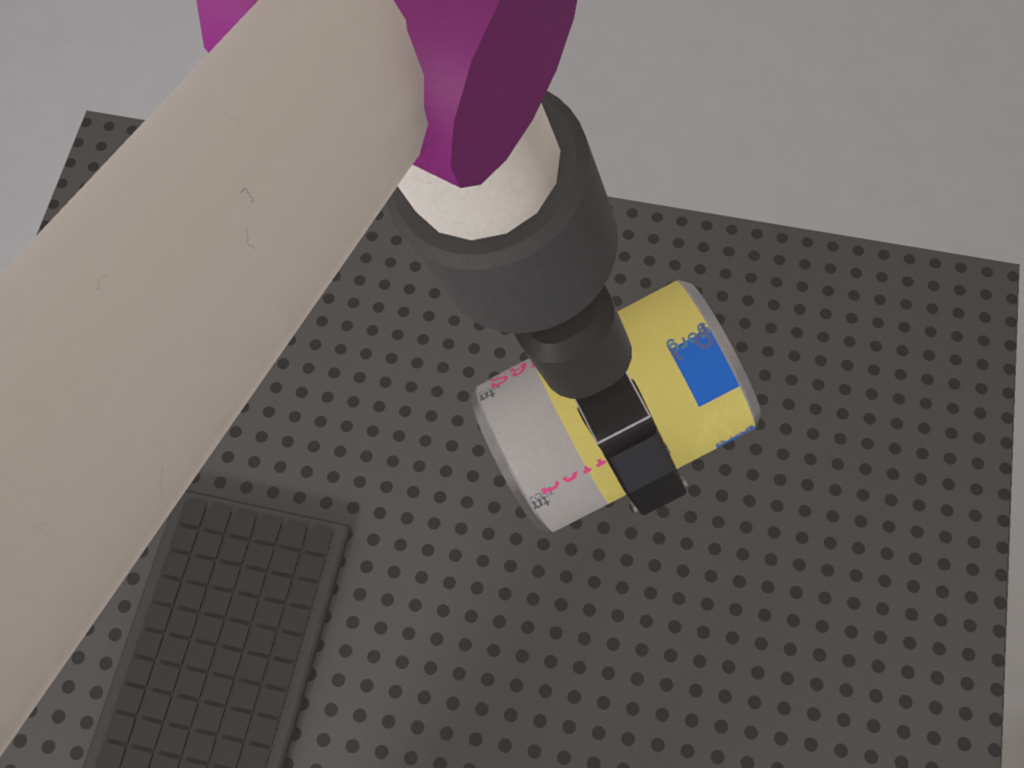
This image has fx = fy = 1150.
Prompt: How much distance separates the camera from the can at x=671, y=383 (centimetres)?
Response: 47.8

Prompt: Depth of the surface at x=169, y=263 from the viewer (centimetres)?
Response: 17.4

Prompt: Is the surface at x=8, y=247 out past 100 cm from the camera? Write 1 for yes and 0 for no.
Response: 1

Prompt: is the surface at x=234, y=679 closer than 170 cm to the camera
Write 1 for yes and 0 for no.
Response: 1

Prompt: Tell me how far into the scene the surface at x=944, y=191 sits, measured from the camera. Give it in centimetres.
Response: 178.1

